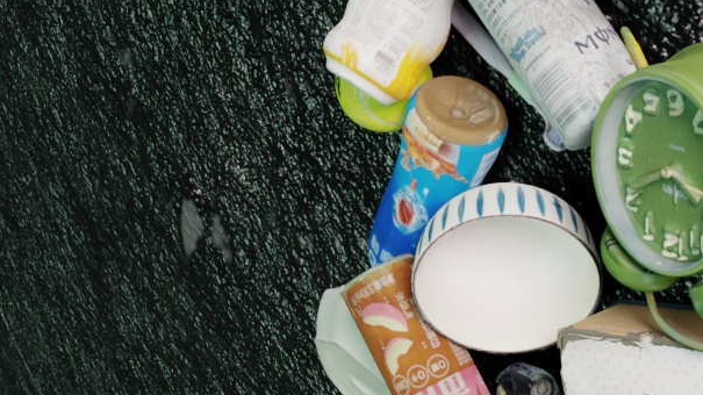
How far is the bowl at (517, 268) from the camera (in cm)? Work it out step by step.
Endpoints: (411, 276), (601, 276)
Actual span ≈ 12.0 cm
Span in the image = 601 - 411 = 190 px
Focal length ≈ 1070 px
Distance = focal length * actual span / span in the image = 1070 * 12.0 / 190 = 67.6 cm
